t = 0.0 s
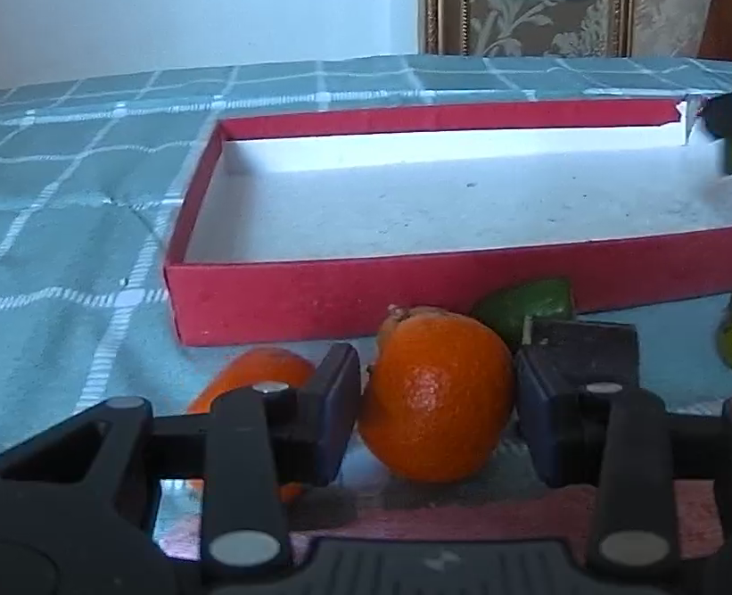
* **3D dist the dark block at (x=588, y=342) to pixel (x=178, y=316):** 0.139 m.
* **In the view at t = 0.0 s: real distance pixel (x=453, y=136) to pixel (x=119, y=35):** 0.648 m.
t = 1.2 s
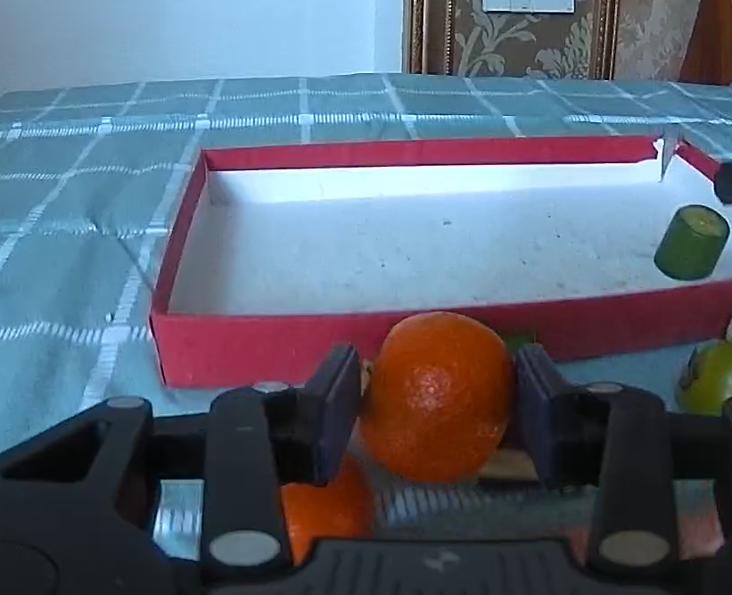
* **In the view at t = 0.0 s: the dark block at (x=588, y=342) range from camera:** 0.183 m.
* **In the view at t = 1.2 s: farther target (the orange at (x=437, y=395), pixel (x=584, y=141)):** Pixel (x=584, y=141).
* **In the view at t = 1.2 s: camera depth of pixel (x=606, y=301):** 0.245 m.
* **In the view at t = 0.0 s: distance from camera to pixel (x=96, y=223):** 0.339 m.
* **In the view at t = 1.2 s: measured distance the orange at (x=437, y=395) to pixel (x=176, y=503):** 0.107 m.
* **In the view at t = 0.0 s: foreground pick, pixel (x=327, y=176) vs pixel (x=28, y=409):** Pixel (x=28, y=409).
